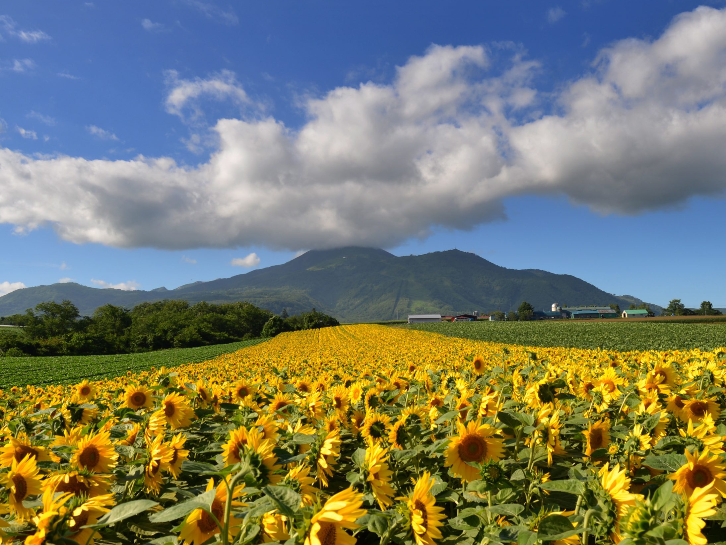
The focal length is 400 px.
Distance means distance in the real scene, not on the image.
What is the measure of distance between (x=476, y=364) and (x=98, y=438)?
4200mm

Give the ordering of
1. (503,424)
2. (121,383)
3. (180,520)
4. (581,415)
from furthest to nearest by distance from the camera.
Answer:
(121,383) → (581,415) → (503,424) → (180,520)

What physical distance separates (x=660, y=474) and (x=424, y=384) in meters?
2.14

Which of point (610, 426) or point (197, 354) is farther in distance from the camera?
point (197, 354)

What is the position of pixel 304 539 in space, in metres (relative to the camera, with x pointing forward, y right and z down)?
(1.07, -0.16, 0.73)

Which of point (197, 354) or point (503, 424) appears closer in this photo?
point (503, 424)

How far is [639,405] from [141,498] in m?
3.23

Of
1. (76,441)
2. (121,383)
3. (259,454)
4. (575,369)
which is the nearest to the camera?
(259,454)

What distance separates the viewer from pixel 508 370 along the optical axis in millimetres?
5368

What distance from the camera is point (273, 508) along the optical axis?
4.08 feet

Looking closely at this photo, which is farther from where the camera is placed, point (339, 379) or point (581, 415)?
point (339, 379)

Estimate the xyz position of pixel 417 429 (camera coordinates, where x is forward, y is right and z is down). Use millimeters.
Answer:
(2649, 355, 1051)

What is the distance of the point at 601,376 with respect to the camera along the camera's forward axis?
3946 mm

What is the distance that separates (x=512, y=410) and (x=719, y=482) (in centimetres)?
109

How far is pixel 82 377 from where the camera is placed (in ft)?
75.8

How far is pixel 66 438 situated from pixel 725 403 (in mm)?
5053

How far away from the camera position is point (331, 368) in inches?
287

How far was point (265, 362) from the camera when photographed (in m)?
10.3

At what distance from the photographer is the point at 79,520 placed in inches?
51.5

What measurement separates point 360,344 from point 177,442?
31350 mm

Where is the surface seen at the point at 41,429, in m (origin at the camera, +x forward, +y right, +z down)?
(3.03, -2.56, 1.26)

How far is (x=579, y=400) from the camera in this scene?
353 cm

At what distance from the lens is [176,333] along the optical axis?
73522mm
